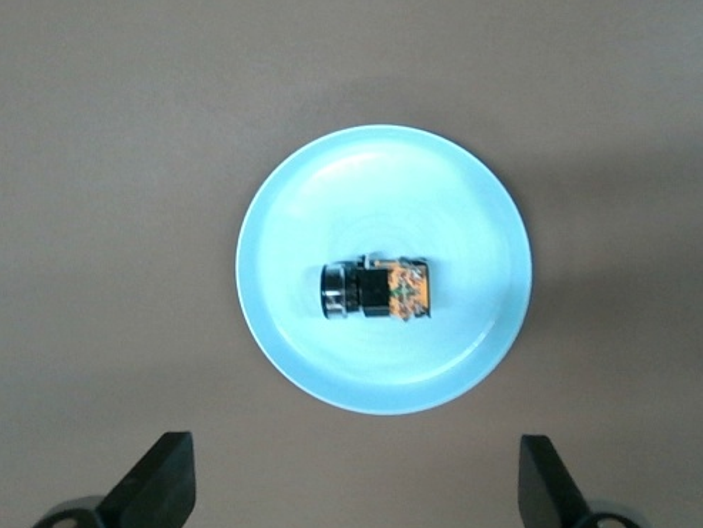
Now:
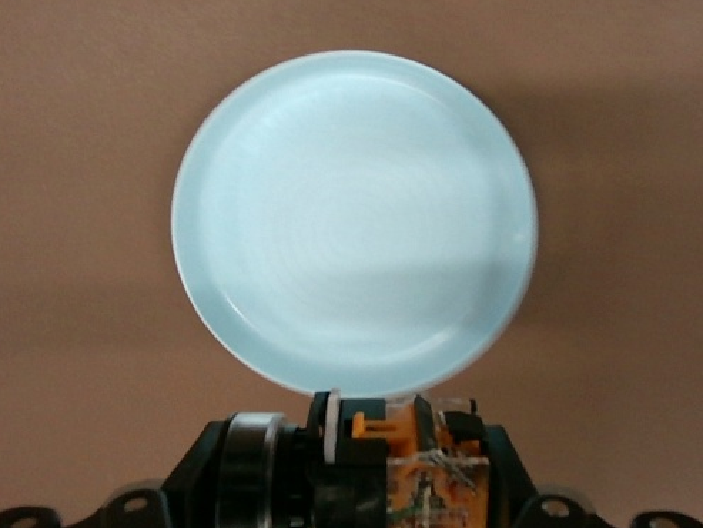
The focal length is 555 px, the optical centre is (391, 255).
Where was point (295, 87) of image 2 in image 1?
[323, 160]
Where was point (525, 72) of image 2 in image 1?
[505, 122]
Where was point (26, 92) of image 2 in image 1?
[124, 192]
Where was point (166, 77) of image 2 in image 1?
[225, 167]
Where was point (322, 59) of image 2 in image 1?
[341, 136]
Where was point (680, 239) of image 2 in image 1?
[669, 243]
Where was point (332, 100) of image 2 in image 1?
[353, 166]
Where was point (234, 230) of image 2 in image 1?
[287, 280]
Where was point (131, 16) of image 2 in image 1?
[197, 125]
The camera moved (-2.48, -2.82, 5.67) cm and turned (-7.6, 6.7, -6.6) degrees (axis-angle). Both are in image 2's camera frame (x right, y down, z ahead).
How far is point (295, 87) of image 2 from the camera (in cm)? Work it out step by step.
Match in image 1: (323, 160)
Lens distortion: small
Corrected for the turn = (323, 160) rotated by (7.6, -6.7, 6.6) degrees = (269, 68)
Parallax in x = 269 − 295 = -26 px
Pixels from centre = 269 − 391 = -122 px
Depth = (focal length × move right − pixels from centre × move ahead) / parallax = (555 × (-2.48) − (-122) × 5.67) / (-26) = (-1376.4 − (-691.74)) / (-26) = -684.66 / (-26) = 26.3 cm
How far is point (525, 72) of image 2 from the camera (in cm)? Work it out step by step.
Match in image 1: (505, 122)
Lens distortion: small
Corrected for the turn = (505, 122) rotated by (7.6, -6.7, 6.6) degrees = (461, 55)
Parallax in x = 461 − 525 = -64 px
Pixels from centre = 461 − 391 = 70 px
Depth = (focal length × move right − pixels from centre × move ahead) / parallax = (555 × (-2.48) − 70 × 5.67) / (-64) = (-1376.4 − 396.9) / (-64) = -1773.3 / (-64) = 27.7 cm
